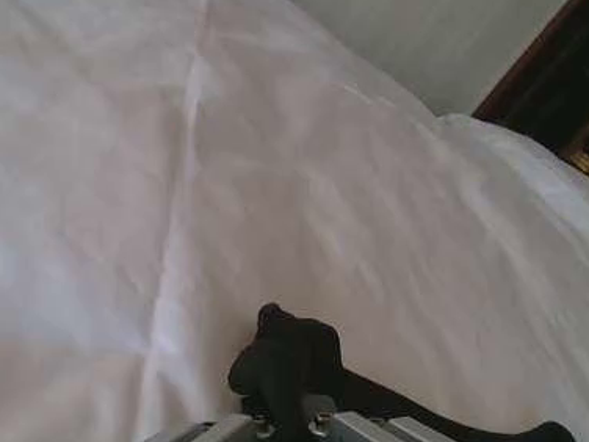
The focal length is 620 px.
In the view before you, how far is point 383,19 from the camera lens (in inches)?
130.22

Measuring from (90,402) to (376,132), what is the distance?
1.998ft

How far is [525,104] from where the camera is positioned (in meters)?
3.472

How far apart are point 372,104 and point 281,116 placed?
1.110 feet

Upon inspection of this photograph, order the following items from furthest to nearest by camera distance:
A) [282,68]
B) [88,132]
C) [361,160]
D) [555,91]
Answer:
1. [555,91]
2. [282,68]
3. [361,160]
4. [88,132]

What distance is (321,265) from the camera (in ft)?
1.254

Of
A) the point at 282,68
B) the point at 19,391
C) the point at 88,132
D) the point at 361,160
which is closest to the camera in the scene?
the point at 19,391

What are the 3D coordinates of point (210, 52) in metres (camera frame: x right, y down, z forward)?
(-0.077, -0.154, 0.573)

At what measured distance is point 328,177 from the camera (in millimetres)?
517

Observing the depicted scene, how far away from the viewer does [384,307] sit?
0.392 meters

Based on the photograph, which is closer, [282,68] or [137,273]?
[137,273]

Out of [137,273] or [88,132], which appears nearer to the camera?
[137,273]

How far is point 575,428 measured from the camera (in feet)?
1.411

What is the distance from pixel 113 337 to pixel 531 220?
2.484 feet

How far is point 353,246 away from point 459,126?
127.4 centimetres

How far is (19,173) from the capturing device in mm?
266

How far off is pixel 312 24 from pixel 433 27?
2.375 meters

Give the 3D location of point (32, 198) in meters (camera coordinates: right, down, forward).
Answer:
(-0.112, -0.010, 0.257)

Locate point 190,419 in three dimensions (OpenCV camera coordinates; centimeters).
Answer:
(-3.6, 6.9, 20.9)

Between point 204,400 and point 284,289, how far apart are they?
0.359 feet

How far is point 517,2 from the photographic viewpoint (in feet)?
10.975

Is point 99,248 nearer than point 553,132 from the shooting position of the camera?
Yes

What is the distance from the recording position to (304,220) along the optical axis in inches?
16.47
